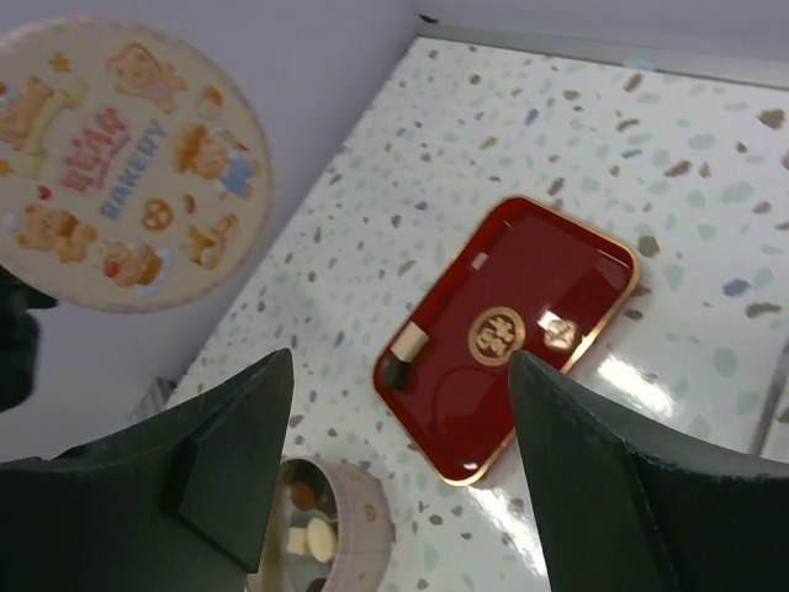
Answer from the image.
The hand is nearer to either the round lid at pixel (136, 167) or the gold emblem at pixel (497, 333), and that one is the round lid.
The straight-line distance between the gripper tips and the red tray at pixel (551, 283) is 309 millimeters.
